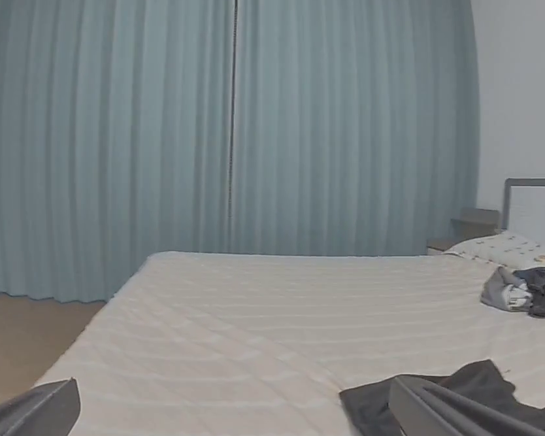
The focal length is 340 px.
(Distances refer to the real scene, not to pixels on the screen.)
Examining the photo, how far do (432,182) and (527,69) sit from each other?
920mm

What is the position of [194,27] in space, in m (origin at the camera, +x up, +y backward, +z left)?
(1.133, -1.820, 0.442)

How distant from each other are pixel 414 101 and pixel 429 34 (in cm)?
50.1

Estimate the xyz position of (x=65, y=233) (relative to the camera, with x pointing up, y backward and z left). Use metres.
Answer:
(-0.094, -1.819, 1.247)

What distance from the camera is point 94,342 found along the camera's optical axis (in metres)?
0.595

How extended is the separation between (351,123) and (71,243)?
1.847m

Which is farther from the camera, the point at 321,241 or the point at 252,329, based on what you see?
the point at 321,241

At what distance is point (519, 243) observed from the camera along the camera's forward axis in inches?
63.32

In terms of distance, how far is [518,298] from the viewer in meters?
0.913

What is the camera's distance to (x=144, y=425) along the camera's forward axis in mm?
395

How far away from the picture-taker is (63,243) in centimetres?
182.5

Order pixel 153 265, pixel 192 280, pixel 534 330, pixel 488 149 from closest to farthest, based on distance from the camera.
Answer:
pixel 534 330, pixel 192 280, pixel 153 265, pixel 488 149

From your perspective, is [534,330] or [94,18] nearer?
[534,330]

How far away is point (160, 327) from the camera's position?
28.63 inches

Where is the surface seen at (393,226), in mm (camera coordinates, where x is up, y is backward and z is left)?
(-52, -2123, -766)

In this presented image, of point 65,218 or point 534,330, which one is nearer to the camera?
point 534,330

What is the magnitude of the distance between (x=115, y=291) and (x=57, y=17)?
1.783 m

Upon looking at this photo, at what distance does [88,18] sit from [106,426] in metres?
2.210

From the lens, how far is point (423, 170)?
6.976 feet

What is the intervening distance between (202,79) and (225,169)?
0.545 metres

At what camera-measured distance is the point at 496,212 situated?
198.4 centimetres

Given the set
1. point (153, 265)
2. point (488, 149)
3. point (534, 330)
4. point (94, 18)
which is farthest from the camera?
point (488, 149)

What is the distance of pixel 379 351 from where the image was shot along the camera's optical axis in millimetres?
682
